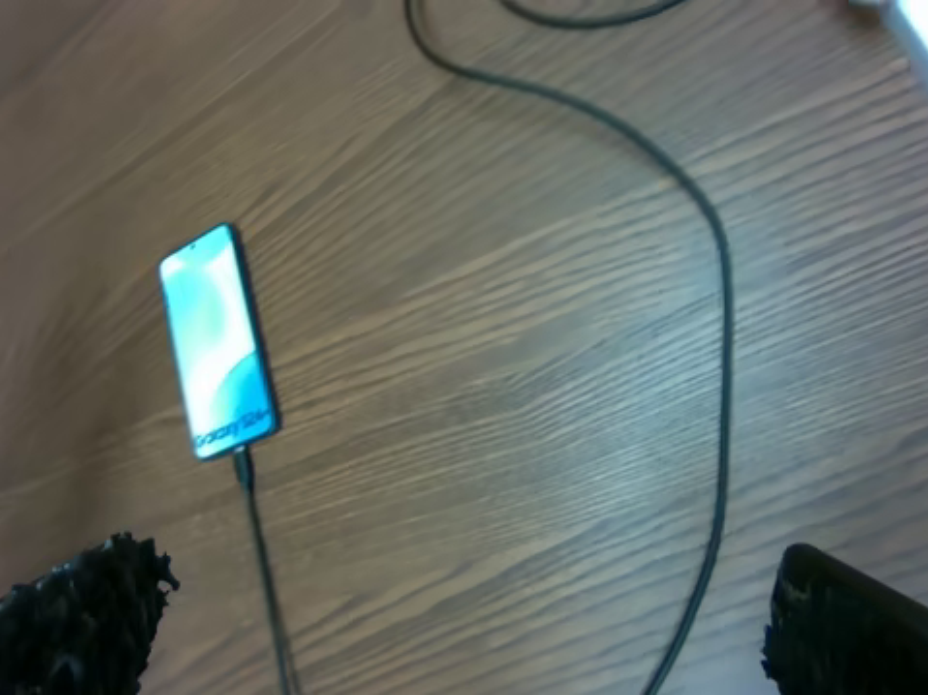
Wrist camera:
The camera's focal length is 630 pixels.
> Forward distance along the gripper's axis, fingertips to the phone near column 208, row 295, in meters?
0.351 meters
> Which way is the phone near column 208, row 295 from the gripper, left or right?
Left
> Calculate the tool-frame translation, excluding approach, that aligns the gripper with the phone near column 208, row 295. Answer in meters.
Left 0.191 meters and down 0.084 meters
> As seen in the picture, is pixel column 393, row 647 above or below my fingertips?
Below
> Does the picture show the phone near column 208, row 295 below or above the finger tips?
Above
